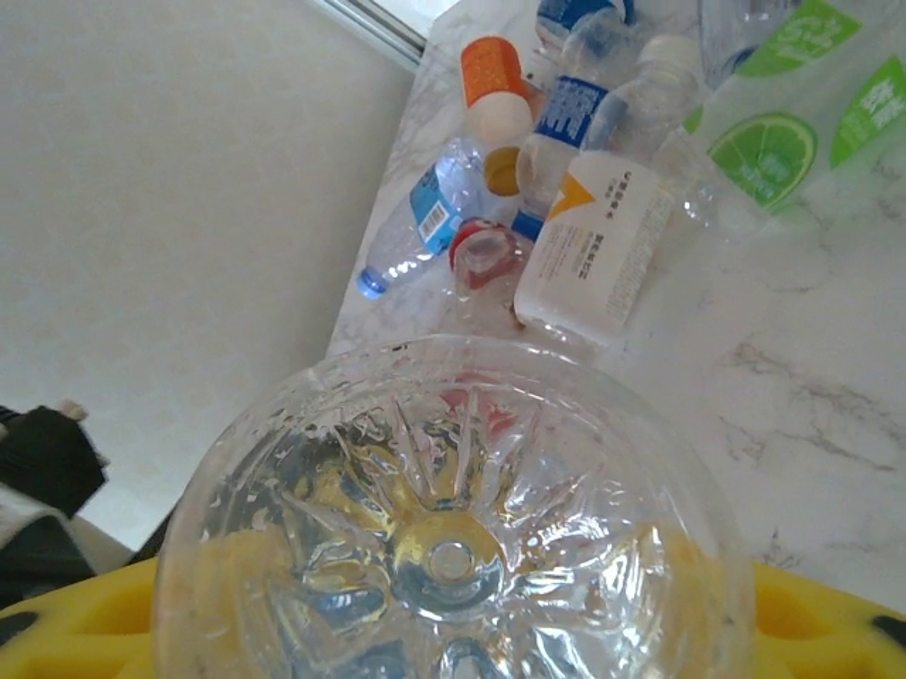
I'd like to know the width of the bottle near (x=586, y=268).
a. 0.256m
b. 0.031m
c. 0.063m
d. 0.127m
c
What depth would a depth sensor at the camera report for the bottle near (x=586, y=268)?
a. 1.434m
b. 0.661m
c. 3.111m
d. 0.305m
d
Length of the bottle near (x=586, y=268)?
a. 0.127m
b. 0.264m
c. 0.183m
c
